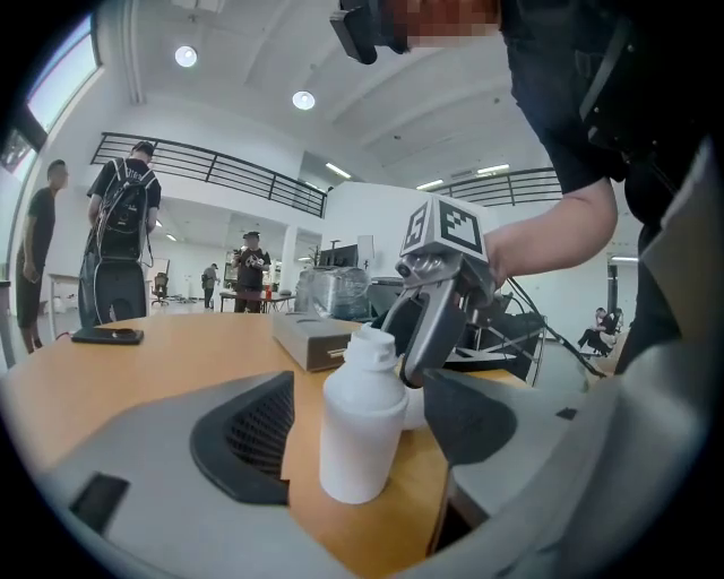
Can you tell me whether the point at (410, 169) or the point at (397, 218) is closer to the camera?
point at (397, 218)
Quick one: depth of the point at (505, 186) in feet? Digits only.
12.5
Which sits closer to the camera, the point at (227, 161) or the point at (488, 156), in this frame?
point at (227, 161)
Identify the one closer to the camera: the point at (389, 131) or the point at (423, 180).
point at (389, 131)
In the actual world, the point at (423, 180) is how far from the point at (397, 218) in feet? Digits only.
21.2
